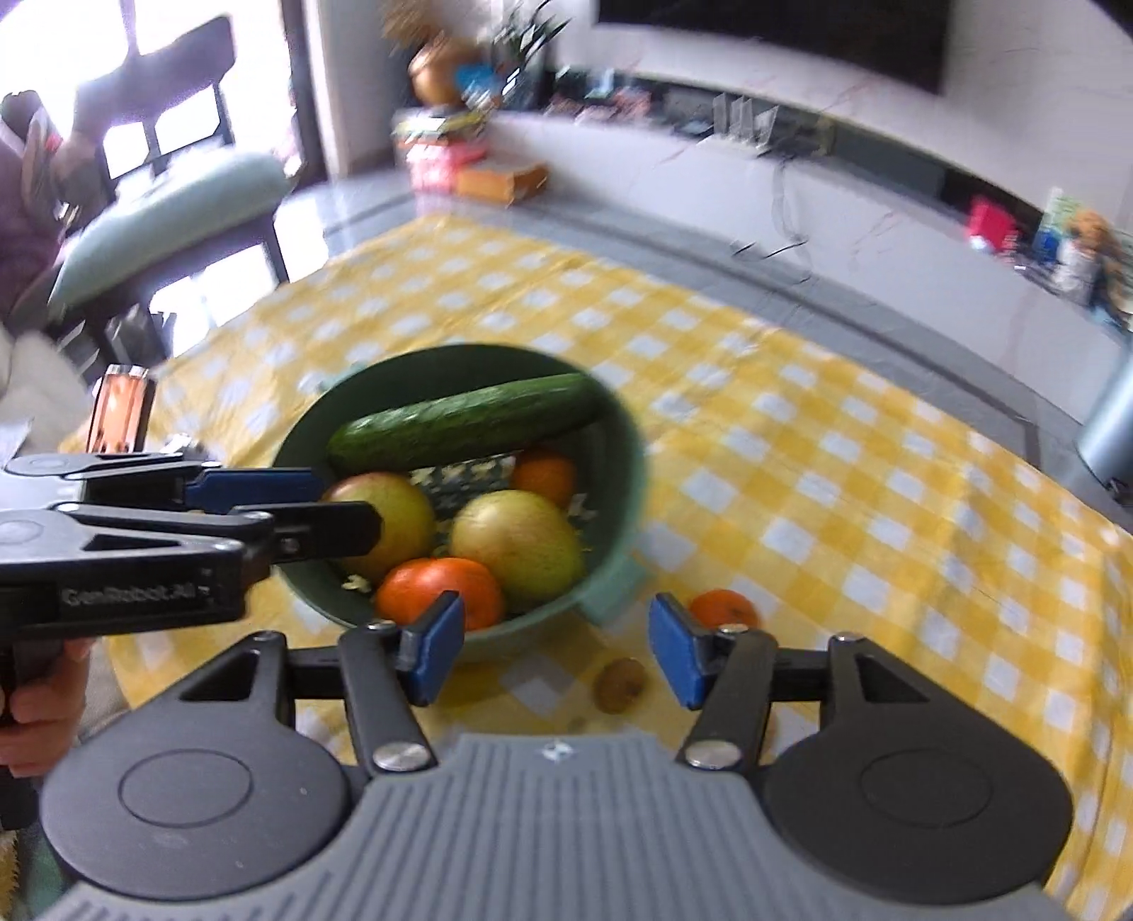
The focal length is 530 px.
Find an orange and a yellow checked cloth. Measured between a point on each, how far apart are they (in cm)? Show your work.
Orange: at (415, 583), depth: about 22.1 cm
Yellow checked cloth: at (804, 484), depth: about 35.2 cm
Gap in the image plane: about 24.1 cm
Depth gap = 35.2 - 22.1 = 13.1 cm
Straight-line distance = sqrt(gap in the image plane^2 + depth gap^2) = sqrt(24.1^2 + 13.1^2) = 27.4 cm
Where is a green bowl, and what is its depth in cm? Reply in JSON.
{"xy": [607, 452], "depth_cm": 30.3}
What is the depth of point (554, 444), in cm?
31.2
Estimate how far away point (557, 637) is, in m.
0.279
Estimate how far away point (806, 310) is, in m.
1.296
